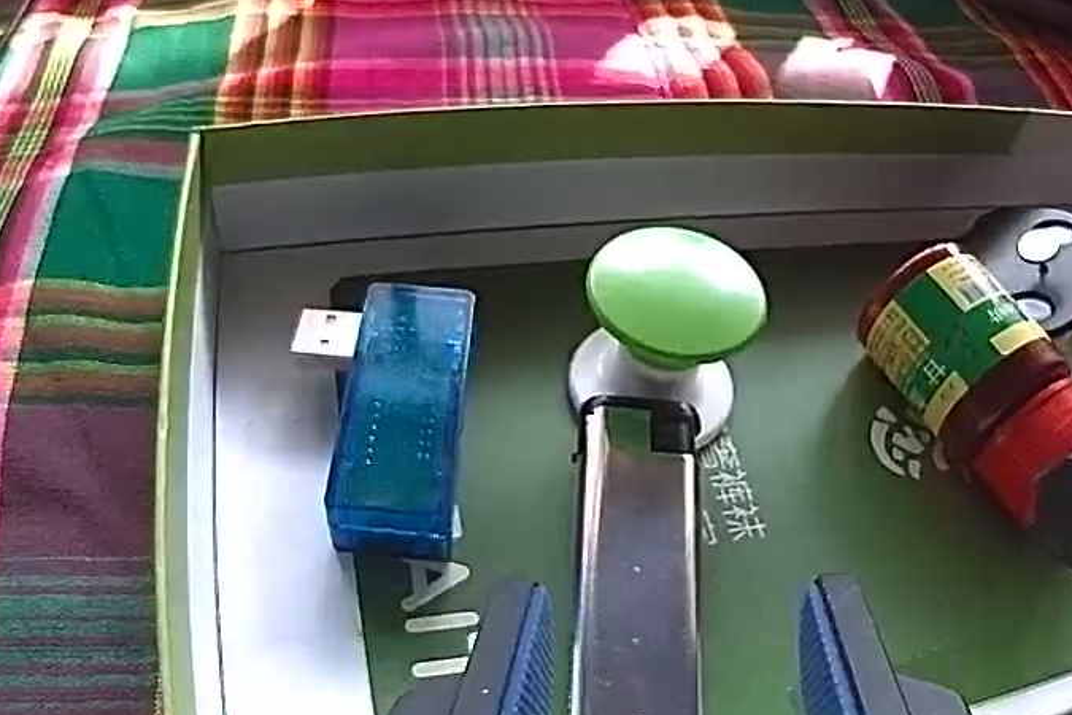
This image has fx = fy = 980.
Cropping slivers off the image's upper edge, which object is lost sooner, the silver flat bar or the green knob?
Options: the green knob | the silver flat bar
the green knob
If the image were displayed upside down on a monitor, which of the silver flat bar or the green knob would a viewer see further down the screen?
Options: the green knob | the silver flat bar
the green knob
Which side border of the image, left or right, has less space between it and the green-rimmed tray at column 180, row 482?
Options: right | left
left
